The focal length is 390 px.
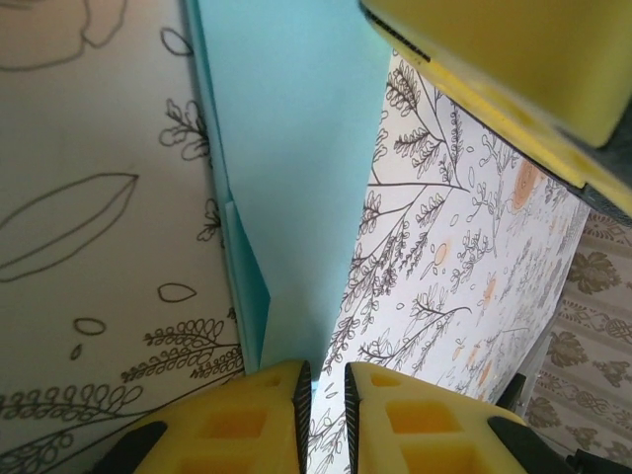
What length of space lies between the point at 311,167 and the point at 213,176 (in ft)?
0.069

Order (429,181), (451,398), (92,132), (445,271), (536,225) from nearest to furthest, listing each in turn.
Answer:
(92,132), (451,398), (429,181), (445,271), (536,225)

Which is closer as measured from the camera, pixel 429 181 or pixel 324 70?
pixel 324 70

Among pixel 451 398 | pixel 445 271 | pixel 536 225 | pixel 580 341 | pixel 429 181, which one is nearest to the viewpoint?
pixel 451 398

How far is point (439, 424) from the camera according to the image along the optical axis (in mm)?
70

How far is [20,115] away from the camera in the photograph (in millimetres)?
41

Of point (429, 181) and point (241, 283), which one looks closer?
point (241, 283)

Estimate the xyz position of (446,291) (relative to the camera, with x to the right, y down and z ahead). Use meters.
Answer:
(0.054, 0.023, 0.164)

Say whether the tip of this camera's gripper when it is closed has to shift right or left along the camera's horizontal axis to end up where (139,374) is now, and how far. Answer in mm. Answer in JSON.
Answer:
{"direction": "left", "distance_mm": 31}

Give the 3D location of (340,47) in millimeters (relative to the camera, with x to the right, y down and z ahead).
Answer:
(4, -35, 70)

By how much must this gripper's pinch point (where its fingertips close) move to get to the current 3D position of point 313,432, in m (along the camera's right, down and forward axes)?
(-0.004, 0.023, 0.020)

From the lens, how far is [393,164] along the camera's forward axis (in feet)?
0.329

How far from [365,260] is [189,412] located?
5.8cm

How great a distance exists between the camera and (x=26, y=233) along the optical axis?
1.75 inches

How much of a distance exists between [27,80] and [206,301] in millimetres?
41

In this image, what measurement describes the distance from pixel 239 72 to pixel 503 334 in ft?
0.987

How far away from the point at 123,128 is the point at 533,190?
23.3 cm

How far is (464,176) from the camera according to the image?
0.456ft

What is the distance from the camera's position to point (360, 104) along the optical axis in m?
0.080

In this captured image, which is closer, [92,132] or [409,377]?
[92,132]

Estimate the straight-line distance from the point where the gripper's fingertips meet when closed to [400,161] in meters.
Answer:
0.059

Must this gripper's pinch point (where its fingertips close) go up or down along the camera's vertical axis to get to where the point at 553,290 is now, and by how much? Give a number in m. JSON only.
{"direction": "down", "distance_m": 0.030}

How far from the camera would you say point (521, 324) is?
0.354 metres

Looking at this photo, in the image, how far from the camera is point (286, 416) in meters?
0.065

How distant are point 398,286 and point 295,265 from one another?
0.056 meters

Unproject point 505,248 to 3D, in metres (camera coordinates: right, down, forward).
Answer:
(0.106, 0.006, 0.218)

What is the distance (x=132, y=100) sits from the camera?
49mm
